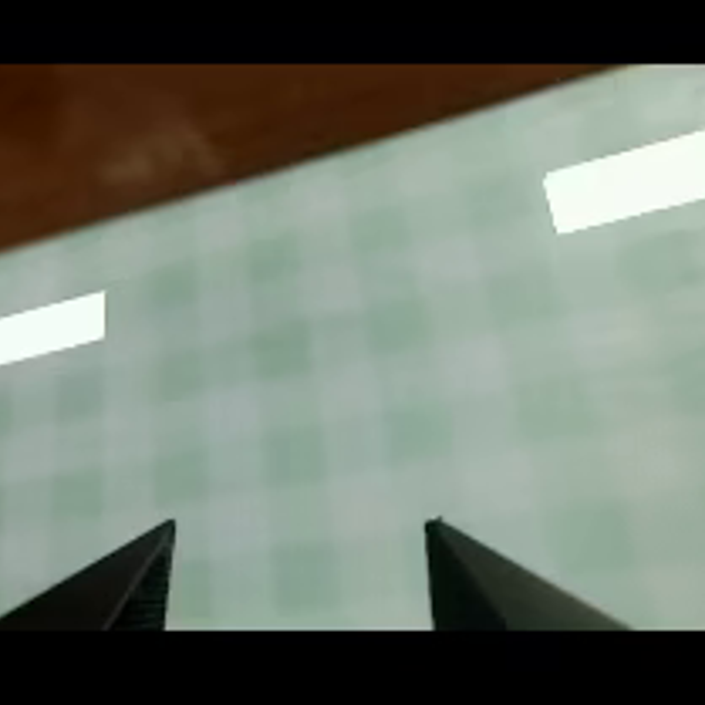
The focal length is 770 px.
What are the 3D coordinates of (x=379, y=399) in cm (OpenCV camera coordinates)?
(1.7, 3.0, 49.1)

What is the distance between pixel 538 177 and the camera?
1.725ft

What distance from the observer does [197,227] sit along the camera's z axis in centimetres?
59.9

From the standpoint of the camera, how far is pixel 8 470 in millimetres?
535

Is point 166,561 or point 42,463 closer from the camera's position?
point 166,561

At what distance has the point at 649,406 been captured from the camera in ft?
1.446

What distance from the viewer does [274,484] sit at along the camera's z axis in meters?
0.482

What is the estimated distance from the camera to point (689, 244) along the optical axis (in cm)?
47.4

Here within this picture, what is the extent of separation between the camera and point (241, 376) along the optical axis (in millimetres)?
527

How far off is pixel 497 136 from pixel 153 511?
0.345 meters

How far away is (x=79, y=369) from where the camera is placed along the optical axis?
56.2 cm

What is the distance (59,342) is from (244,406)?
0.561 feet

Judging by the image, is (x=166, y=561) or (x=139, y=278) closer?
(x=166, y=561)

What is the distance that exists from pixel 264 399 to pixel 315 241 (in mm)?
127

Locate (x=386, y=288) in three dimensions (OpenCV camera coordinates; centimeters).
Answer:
(2.2, -4.3, 52.7)

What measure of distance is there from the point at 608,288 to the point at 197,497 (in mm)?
285

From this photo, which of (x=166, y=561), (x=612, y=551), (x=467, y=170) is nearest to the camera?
(x=166, y=561)

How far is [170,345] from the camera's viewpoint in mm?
551

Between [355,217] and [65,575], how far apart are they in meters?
0.318

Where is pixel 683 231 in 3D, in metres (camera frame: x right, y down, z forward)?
(0.194, -0.071, 0.478)

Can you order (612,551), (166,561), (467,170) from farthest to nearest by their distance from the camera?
(467,170) → (612,551) → (166,561)

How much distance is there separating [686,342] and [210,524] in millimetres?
300
